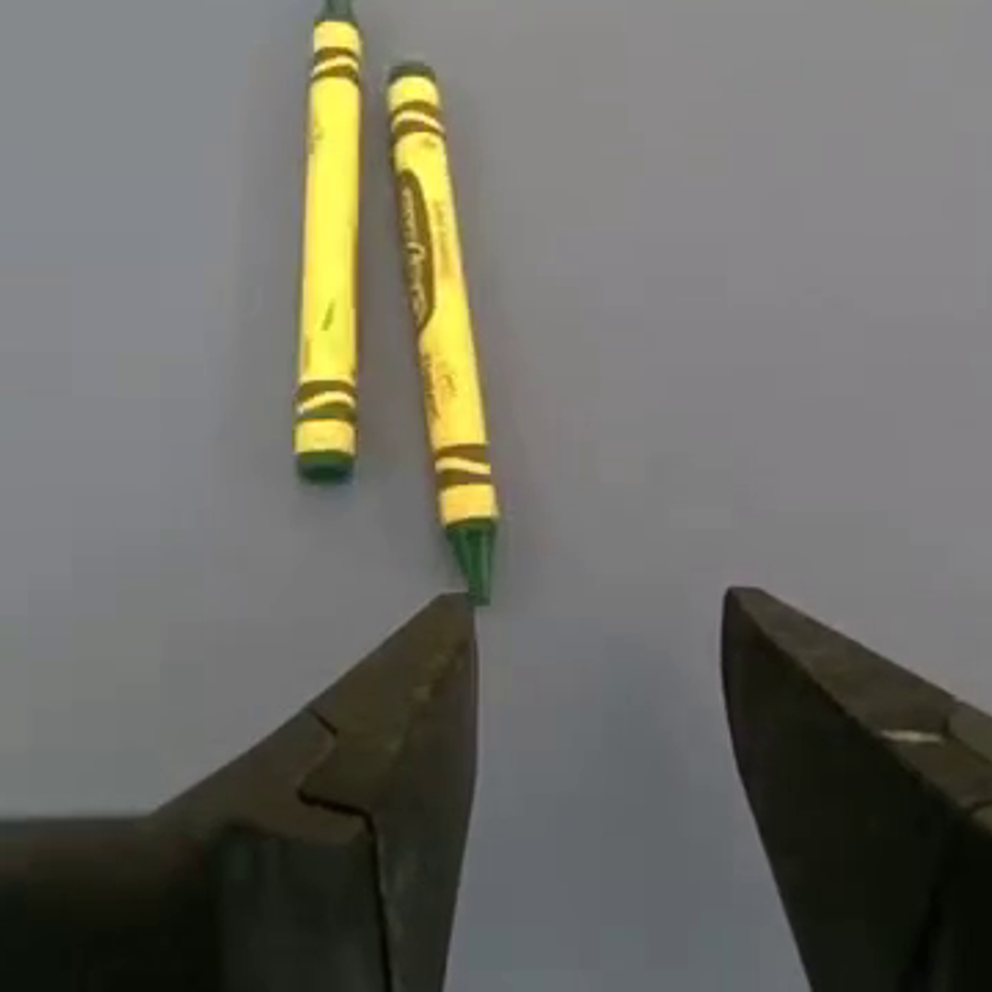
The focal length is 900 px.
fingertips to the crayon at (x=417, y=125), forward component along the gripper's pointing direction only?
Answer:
64 mm
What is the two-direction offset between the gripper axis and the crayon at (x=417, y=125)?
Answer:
left 26 mm / up 61 mm
